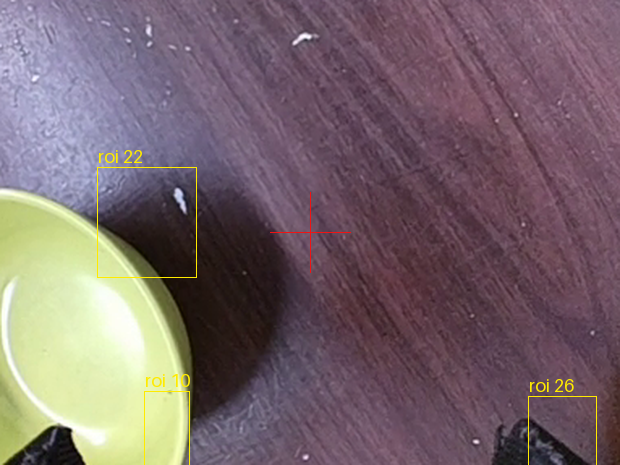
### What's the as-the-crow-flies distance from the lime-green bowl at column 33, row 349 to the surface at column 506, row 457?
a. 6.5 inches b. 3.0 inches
a.

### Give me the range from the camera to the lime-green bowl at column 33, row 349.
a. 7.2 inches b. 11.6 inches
a.

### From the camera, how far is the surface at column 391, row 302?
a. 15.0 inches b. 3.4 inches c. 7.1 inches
c.

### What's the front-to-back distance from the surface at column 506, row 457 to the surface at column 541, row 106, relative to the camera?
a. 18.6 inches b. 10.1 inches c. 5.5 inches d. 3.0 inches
d.

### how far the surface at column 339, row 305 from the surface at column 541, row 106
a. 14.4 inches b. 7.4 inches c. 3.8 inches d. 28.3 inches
c.

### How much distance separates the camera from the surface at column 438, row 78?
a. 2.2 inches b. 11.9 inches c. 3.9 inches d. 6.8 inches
d.

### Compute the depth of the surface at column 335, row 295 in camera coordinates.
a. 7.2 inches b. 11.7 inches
a.

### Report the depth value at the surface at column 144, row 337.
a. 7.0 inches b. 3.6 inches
a.

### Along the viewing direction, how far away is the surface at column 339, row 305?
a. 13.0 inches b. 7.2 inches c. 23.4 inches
b.

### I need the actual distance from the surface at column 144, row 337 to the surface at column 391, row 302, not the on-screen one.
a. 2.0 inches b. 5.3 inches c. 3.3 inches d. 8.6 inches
c.

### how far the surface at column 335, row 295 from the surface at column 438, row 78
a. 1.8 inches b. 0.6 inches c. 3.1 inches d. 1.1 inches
c.

